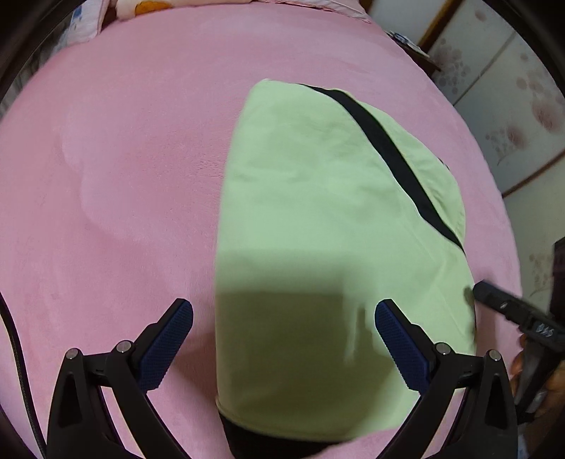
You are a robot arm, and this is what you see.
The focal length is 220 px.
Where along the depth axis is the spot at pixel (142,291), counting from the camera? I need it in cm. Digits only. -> 14.4
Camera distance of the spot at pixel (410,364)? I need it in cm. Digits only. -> 6.7
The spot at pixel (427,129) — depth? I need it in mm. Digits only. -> 315
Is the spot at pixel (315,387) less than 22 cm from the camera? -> Yes.
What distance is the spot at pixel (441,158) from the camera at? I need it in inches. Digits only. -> 11.4
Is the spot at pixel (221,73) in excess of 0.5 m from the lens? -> No.
